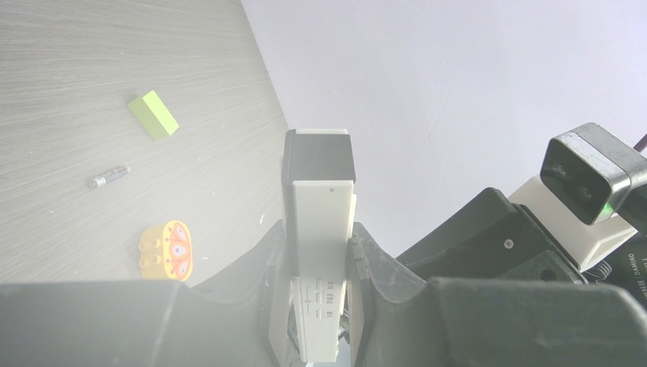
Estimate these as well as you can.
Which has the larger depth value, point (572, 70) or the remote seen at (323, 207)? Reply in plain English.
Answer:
My answer is point (572, 70).
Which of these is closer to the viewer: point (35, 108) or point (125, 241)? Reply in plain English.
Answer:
Point (35, 108) is closer.
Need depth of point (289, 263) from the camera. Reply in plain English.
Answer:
That's 12.4 cm.
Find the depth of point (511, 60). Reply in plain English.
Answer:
Depth: 69.5 cm.
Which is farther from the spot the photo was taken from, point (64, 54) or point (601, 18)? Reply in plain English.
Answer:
Point (601, 18) is deeper.
